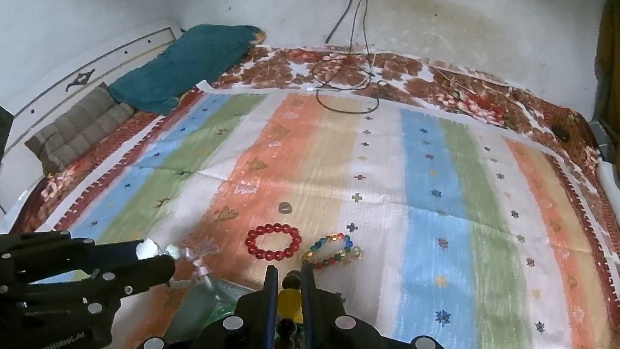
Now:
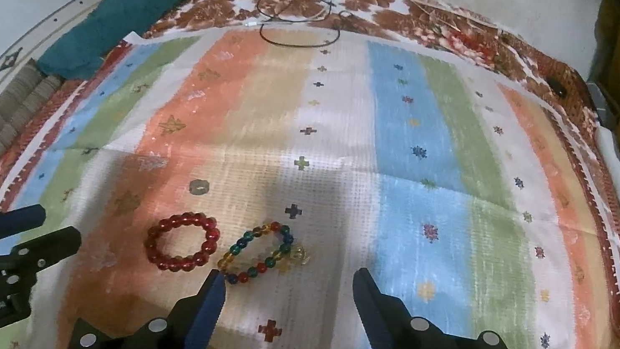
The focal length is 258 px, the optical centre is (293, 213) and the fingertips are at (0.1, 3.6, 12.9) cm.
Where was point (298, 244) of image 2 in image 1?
[356, 247]
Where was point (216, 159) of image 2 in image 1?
[295, 191]
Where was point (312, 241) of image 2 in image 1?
[364, 246]
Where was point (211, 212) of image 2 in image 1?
[294, 224]
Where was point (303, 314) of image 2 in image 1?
[359, 290]
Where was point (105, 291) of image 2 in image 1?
[209, 270]
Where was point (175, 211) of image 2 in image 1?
[267, 222]
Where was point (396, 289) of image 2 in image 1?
[419, 278]
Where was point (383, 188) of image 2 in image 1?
[410, 214]
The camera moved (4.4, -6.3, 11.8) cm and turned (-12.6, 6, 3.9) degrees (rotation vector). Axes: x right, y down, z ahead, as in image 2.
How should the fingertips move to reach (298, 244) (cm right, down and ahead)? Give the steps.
Match in image 1: (356, 247)
Lens distortion: small
With the camera's turn undone = (356, 247) rotated by (12.6, -6, -3.9) degrees = (328, 187)
Shift in y = 187 - 244 = -57 px
Pixels from centre = 187 - 213 = -26 px
Depth = (focal length * move down - pixels from centre * move ahead) / shift = (258 * (-6.3) - (-26) * 11.8) / (-57) = (-1625.4 - (-306.8)) / (-57) = -1318.6 / (-57) = 23.1 cm
Right of the camera = (x - centre x) * depth / focal length = (298 - 293) * 23.1 / 258 = 0.4 cm
Down from the camera = (y - centre y) * depth / focal length = (244 - 213) * 23.1 / 258 = 2.8 cm
From the fingertips = (right, down, depth) - fingertips = (0.4, 2.8, 23.1) - (0.1, 3.6, 12.9) = (0.3, -0.8, 10.2) cm
Between the fingers? no
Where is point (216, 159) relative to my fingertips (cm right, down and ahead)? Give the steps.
Match in image 1: (295, 191)
Lens distortion: too large to triangulate
Depth by eye ~ 28.3 cm
Right of the camera ~ -8.9 cm
Down from the camera ~ -6.2 cm
From the fingertips = (right, down, depth) - fingertips = (-8.9, -6.2, 28.3) - (0.1, 3.6, 12.9) = (-9.0, -9.8, 15.4) cm
Between the fingers? no
